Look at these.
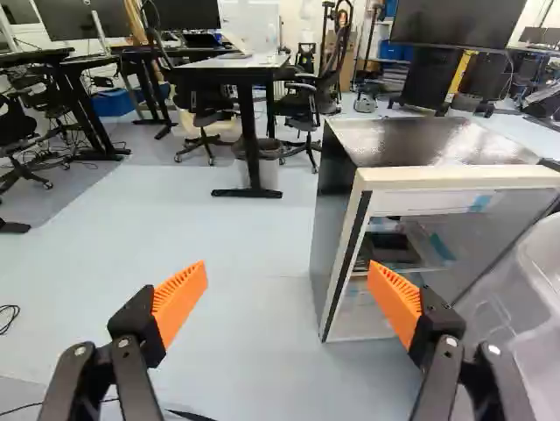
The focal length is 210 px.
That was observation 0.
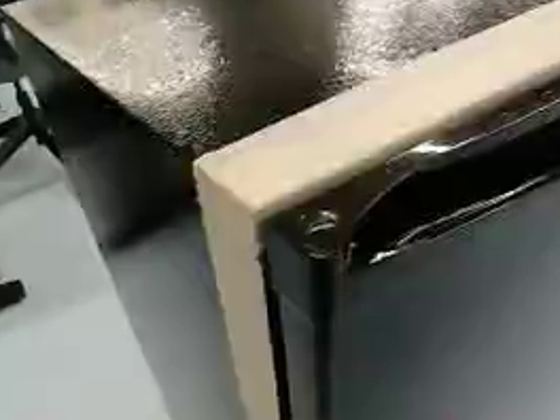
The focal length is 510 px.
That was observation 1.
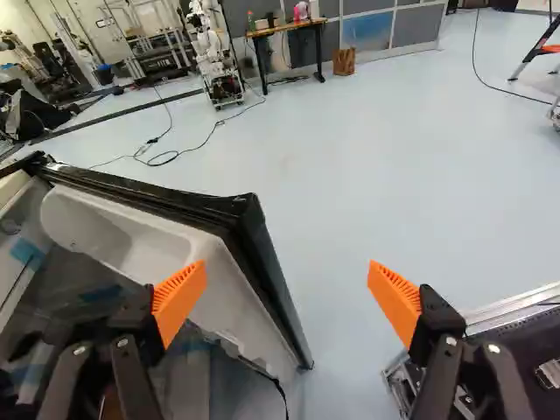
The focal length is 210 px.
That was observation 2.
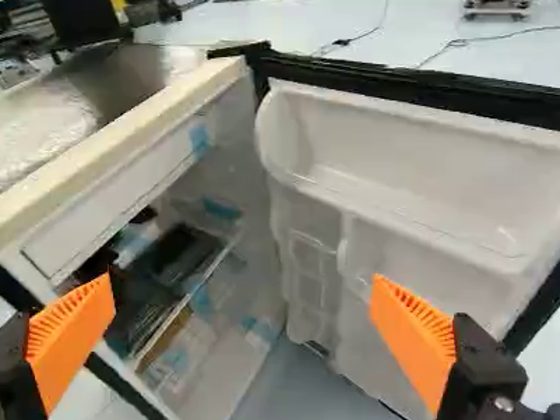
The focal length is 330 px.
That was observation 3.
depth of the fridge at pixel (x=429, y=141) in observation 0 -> 1.7 ft
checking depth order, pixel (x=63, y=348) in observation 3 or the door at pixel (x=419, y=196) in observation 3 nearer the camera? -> pixel (x=63, y=348) in observation 3
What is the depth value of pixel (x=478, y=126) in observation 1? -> 0.8 ft
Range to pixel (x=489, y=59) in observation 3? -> 7.4 ft
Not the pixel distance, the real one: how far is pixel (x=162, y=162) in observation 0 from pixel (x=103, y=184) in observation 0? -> 1.8 ft
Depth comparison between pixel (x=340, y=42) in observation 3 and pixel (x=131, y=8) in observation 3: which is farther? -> pixel (x=131, y=8) in observation 3
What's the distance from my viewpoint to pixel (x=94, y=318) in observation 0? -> 3.2 ft
